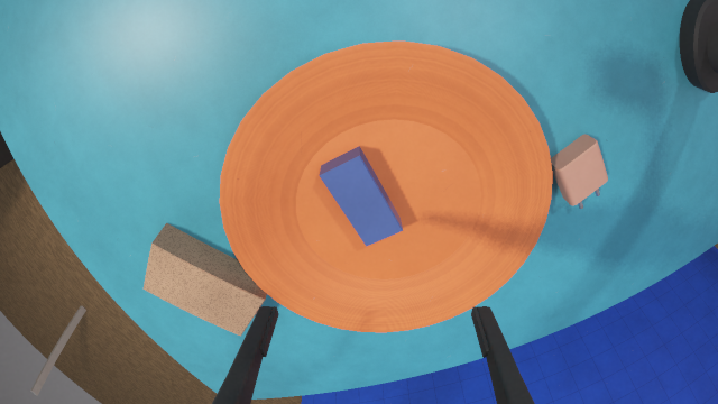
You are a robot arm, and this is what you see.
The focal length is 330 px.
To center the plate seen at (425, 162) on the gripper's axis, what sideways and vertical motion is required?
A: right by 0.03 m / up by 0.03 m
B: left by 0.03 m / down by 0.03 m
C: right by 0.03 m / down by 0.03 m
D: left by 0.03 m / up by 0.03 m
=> A
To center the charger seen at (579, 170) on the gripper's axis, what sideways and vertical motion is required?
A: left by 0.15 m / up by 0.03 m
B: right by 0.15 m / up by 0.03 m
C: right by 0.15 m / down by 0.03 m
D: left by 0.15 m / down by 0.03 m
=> B
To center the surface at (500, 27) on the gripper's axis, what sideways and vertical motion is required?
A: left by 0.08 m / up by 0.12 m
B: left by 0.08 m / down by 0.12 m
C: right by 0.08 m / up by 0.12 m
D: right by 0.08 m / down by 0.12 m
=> C
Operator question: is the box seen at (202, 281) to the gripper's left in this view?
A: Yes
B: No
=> A
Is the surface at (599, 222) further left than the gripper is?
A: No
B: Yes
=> A
